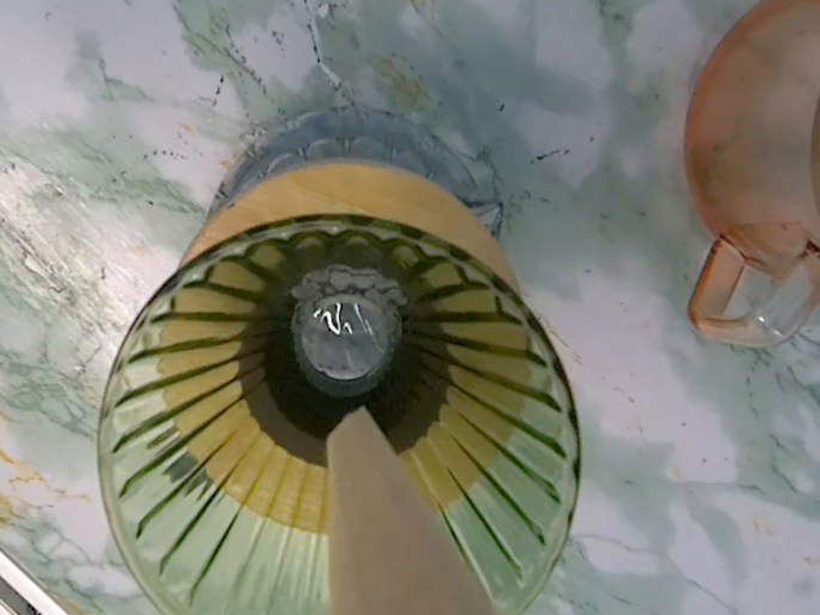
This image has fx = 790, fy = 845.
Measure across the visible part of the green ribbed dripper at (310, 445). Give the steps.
Real size ≈ 9.6 cm
Edges: (108, 506), (562, 370)
Apparent size = √((562 − 108)² + (506 − 370)²) = 474 px
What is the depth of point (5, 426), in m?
0.341
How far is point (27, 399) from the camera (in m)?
0.338
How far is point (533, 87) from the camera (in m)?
0.303
